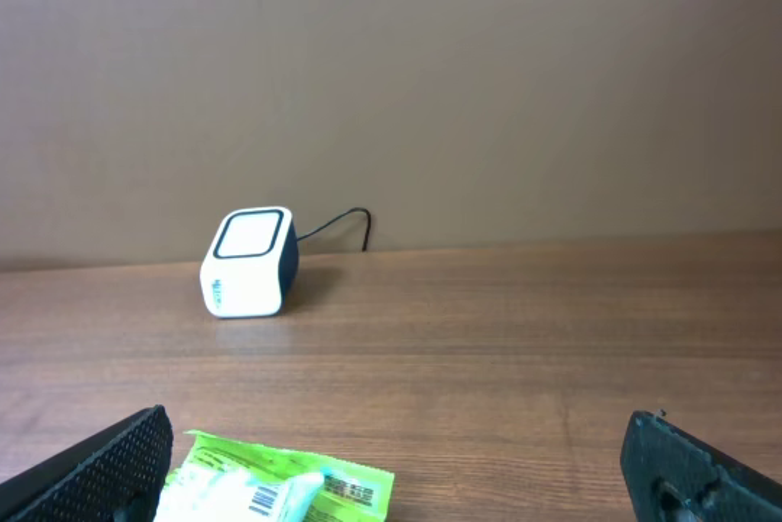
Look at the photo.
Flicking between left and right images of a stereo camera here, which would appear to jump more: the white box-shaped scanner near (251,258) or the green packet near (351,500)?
The green packet
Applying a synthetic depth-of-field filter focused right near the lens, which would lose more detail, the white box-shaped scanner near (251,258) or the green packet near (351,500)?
The white box-shaped scanner
